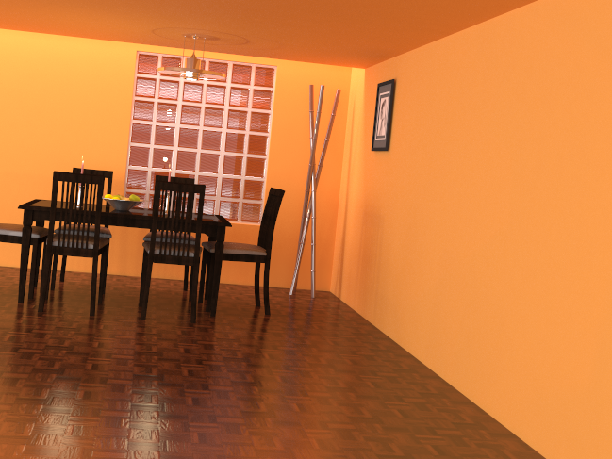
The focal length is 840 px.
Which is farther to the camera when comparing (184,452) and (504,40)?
(504,40)

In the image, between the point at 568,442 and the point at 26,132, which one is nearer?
the point at 568,442

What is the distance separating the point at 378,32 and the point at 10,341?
8.08ft

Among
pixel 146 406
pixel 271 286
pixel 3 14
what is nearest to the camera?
pixel 146 406

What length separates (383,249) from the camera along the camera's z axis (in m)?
5.29

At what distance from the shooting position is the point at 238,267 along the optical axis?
6.50m

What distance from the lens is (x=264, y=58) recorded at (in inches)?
251

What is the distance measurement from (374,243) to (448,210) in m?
1.31

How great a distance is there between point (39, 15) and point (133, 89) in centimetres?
141

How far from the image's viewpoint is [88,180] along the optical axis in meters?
4.61

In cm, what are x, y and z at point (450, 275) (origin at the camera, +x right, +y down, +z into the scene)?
(70, 22, 414)

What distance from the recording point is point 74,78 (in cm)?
614

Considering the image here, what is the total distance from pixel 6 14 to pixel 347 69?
266 centimetres

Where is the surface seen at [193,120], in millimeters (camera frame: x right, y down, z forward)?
(-861, -839, 6344)

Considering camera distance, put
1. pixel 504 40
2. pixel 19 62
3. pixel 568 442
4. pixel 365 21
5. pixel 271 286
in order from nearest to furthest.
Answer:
pixel 568 442
pixel 504 40
pixel 365 21
pixel 19 62
pixel 271 286

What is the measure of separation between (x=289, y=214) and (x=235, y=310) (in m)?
1.37

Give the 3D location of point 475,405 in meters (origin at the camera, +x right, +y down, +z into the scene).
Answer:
(0.73, 0.76, 3.71)

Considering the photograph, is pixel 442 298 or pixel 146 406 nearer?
pixel 146 406

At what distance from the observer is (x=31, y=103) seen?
6.10 meters

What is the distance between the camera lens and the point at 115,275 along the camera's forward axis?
6.29 metres

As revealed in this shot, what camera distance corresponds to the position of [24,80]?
607 centimetres

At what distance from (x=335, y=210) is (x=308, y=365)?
2.63 meters

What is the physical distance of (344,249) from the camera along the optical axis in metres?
6.29
